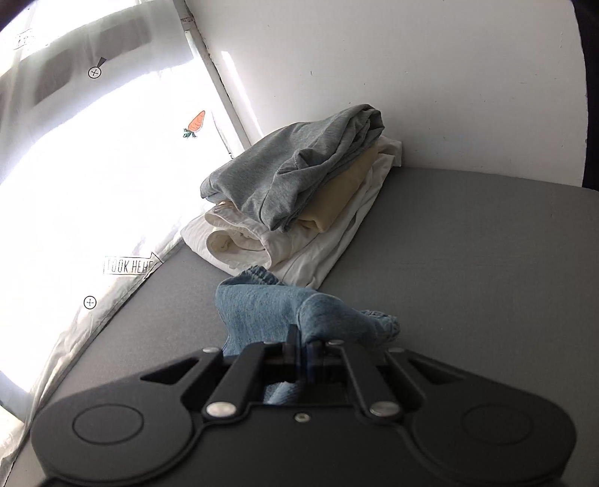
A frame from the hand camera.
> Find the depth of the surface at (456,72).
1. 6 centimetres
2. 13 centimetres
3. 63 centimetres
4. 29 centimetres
4. 29 centimetres
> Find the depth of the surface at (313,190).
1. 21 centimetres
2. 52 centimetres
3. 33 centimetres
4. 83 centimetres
3. 33 centimetres
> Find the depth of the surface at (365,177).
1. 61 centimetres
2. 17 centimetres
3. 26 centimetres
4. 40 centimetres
4. 40 centimetres
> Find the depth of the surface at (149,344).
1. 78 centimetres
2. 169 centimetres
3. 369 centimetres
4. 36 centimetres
4. 36 centimetres
